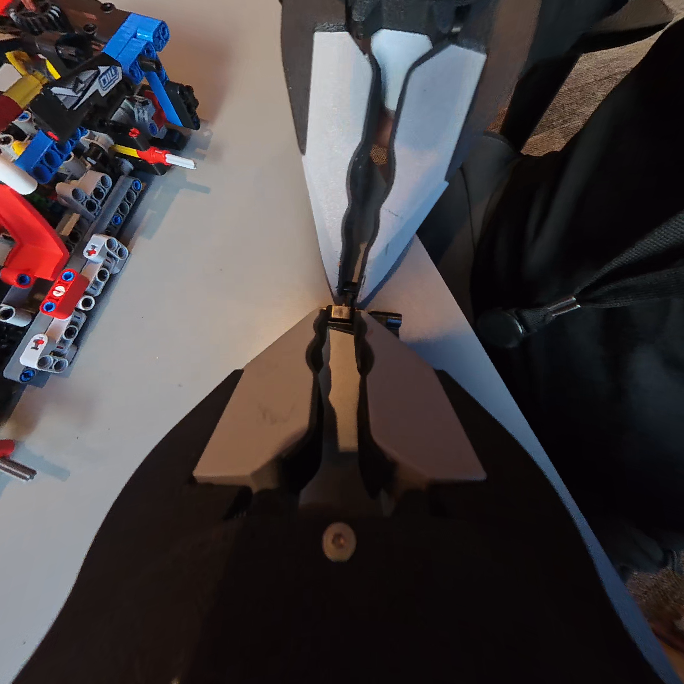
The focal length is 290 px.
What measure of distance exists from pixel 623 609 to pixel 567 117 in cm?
157.1

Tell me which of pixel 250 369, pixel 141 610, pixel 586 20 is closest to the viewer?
pixel 141 610

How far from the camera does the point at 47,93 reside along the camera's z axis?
0.11 metres

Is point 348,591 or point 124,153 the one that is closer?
point 348,591

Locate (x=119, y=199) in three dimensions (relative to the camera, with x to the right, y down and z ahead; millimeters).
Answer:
(-119, -76, 153)

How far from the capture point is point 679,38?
150 millimetres

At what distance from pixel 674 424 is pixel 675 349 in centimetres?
4.3

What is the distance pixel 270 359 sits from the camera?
0.10 metres

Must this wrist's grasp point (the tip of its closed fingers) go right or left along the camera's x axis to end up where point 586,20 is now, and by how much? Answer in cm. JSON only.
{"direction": "right", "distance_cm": 15.6}

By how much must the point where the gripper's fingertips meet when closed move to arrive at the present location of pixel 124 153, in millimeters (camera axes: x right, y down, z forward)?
(-120, -89, 6)

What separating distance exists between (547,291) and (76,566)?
0.927ft

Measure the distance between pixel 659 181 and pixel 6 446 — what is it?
1.080ft

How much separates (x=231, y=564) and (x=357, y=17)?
0.547ft

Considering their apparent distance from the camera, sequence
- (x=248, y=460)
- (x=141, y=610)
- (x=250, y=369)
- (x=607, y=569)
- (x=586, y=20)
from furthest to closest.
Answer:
(x=586, y=20), (x=607, y=569), (x=250, y=369), (x=248, y=460), (x=141, y=610)

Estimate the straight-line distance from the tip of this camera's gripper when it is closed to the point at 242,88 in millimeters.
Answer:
170

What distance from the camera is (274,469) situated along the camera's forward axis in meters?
0.07

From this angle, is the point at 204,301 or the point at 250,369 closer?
the point at 250,369

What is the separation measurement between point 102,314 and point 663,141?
298 mm

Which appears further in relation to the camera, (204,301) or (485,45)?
(204,301)

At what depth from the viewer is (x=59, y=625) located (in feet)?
0.14

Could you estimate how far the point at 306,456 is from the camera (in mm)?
71

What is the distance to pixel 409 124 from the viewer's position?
11.1 cm

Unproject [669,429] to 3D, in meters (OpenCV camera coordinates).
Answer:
(0.176, 0.047, 0.154)

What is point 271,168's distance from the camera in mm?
176

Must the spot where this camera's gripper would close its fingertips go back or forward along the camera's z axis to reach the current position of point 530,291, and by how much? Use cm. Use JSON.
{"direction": "forward", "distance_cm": 4.2}

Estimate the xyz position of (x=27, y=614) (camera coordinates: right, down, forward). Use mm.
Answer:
(-128, 111, 117)

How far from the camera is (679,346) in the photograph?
140mm
